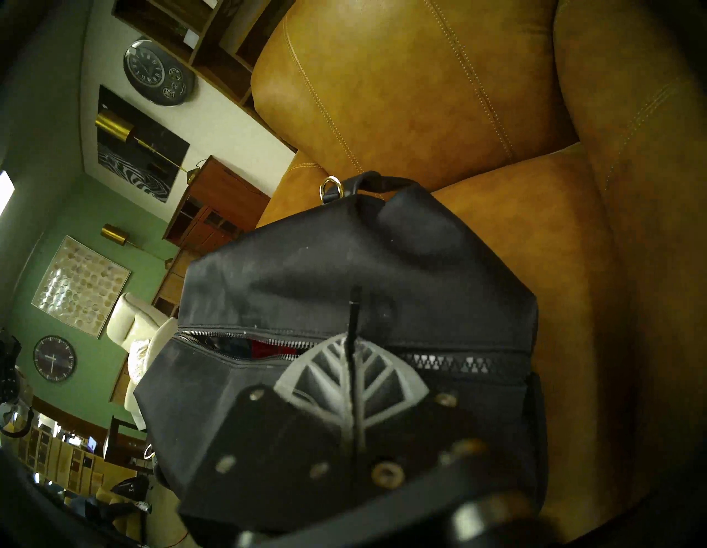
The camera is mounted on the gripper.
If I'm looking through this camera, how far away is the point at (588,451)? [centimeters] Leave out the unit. 17.9
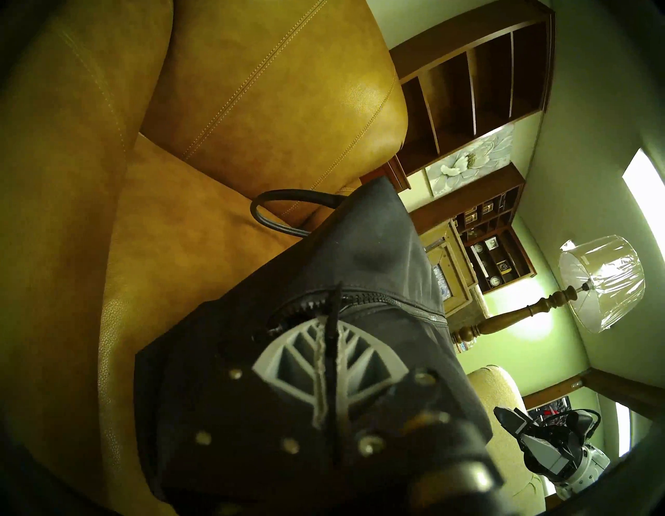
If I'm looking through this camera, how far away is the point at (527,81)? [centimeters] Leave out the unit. 160.6
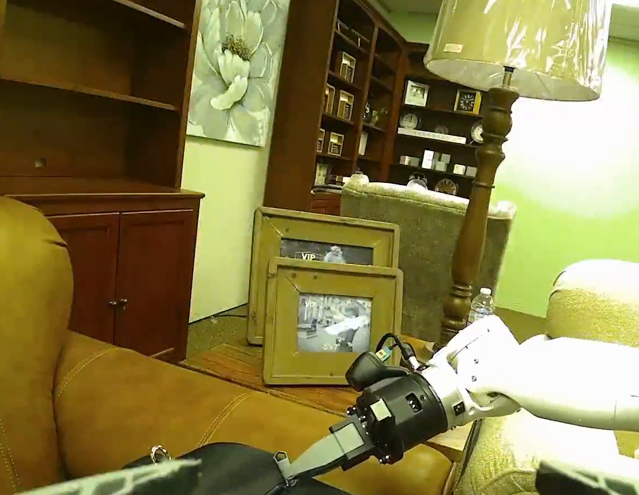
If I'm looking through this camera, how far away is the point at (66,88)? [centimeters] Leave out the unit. 179.7
